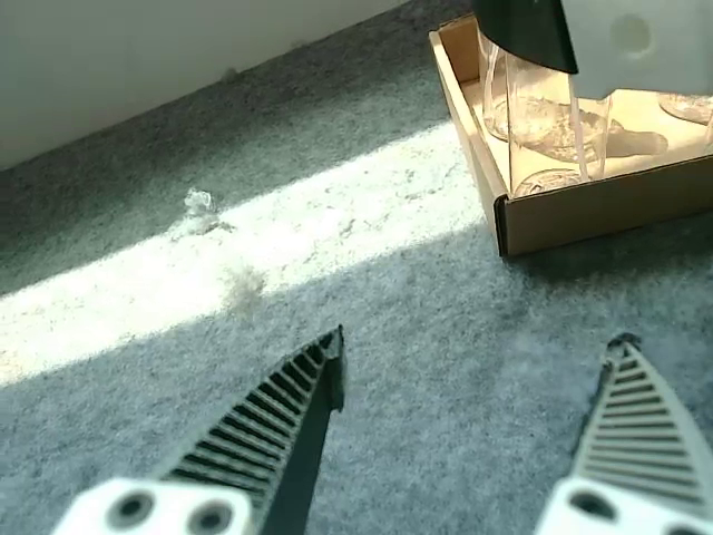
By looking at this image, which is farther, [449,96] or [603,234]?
[449,96]

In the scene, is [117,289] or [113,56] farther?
[113,56]

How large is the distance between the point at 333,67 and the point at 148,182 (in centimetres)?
16.5

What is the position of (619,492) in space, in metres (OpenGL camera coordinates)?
(0.038, -0.032, -0.073)

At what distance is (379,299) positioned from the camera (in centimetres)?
24.9

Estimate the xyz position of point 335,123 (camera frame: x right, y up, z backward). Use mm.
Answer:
(-14, 100, -348)

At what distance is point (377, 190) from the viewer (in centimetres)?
29.6

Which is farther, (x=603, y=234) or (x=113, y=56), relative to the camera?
(x=113, y=56)

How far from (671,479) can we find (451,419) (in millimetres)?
131

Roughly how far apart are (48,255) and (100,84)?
0.511ft

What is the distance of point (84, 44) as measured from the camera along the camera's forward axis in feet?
1.28

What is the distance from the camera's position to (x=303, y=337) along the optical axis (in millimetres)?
248

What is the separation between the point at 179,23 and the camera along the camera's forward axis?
1.295ft

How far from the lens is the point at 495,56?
25.8cm

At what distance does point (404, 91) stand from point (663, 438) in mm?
302

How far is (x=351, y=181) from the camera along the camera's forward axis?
308 millimetres

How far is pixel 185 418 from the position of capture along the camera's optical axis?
240mm

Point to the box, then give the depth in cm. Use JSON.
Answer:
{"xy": [579, 206], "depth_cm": 21.5}
